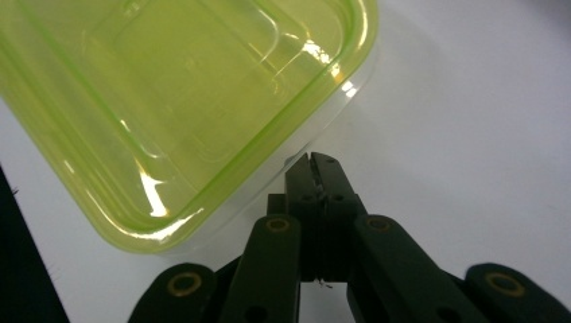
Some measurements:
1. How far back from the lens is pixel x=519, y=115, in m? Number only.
0.118
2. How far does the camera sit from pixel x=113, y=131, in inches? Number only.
5.8
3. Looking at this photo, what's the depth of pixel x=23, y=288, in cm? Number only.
15.1
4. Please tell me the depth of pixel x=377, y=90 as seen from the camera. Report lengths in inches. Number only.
5.1
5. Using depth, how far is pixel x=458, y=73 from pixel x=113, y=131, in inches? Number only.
6.5
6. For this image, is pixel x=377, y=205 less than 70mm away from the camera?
No.
